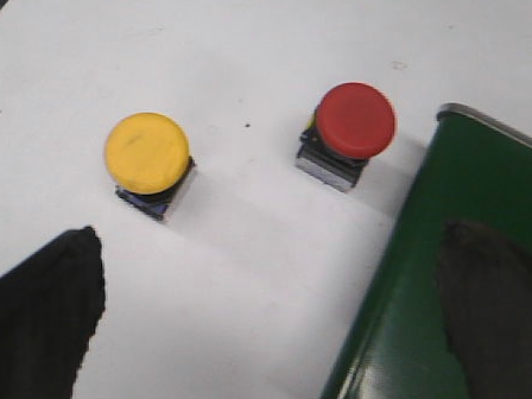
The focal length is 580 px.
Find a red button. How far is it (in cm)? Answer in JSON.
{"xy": [355, 119], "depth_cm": 27.7}
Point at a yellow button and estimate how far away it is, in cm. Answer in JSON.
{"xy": [146, 146], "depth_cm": 26.3}
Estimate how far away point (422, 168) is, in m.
0.286
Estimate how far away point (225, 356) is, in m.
0.306
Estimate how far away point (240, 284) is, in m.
0.318
